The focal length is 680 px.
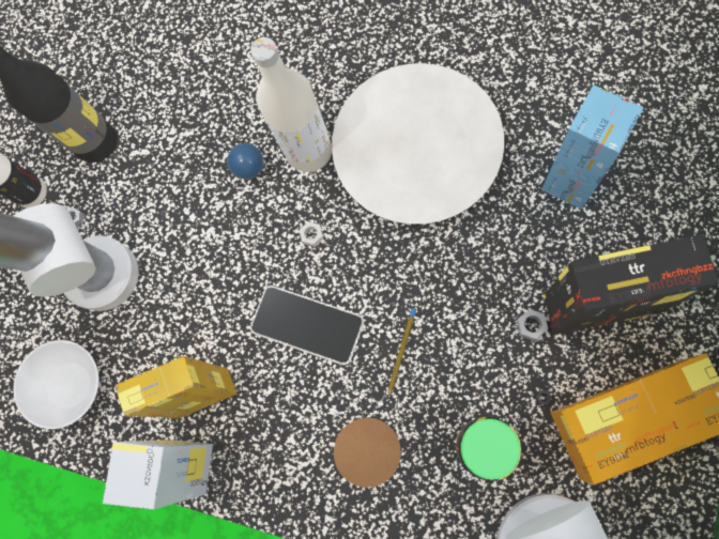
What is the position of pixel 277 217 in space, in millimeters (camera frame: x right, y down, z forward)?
(-129, -82, 1080)

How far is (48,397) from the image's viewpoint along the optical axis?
1.048m

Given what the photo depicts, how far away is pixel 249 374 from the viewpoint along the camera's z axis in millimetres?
1028

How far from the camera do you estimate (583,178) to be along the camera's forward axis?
93.1cm

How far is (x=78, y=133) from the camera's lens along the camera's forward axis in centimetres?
104.3

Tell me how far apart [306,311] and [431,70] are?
1.417ft

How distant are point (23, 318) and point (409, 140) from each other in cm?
66.8

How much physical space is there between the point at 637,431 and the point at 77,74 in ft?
3.420

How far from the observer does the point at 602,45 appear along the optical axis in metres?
1.089

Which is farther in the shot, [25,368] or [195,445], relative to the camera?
[25,368]

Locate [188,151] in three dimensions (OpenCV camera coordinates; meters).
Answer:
(-0.278, -0.193, 1.123)

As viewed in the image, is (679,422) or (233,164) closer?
(679,422)

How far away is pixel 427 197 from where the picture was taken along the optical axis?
105.5 centimetres

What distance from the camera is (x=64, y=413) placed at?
3.393 feet

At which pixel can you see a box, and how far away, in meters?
(174, 389), 0.843 meters

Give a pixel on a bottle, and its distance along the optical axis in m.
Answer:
(47, 101), 0.953 m

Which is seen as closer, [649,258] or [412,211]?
[649,258]

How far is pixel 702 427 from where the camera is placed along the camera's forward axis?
86.3 cm

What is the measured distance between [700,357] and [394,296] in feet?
1.402
